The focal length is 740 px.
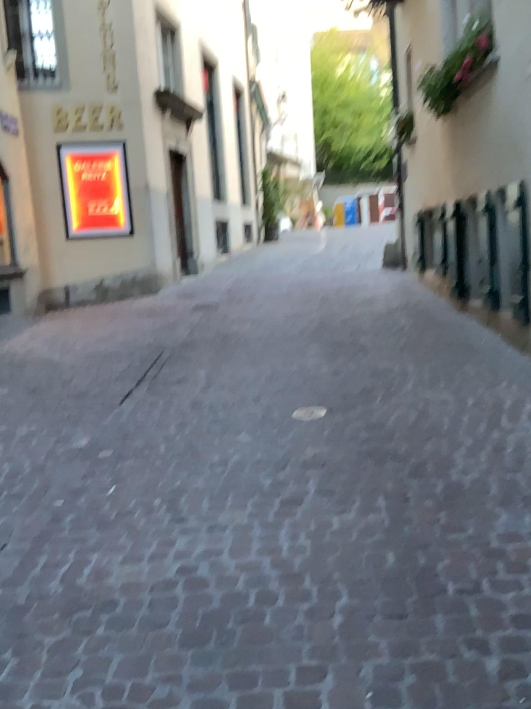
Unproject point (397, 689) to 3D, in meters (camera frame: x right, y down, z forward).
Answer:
(0.35, 0.88, 1.99)

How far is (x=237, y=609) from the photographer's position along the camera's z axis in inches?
96.4

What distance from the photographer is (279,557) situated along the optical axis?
276 cm

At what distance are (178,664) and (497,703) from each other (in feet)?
2.90

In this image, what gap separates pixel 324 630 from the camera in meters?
2.30

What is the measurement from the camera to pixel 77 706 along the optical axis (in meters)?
2.03

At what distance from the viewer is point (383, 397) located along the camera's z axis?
451 centimetres

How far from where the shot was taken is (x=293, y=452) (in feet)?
12.6

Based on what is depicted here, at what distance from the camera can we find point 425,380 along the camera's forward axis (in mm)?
4683

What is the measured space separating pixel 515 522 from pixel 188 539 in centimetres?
126

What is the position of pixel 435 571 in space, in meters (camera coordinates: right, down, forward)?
(0.58, 0.74, 2.57)

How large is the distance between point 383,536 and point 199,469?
3.81 feet

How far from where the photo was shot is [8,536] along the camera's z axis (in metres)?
3.08

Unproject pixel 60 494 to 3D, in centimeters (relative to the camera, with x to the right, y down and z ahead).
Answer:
(-95, 65, 344)

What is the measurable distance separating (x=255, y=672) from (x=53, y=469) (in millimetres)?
1926

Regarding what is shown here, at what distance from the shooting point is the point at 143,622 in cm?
241
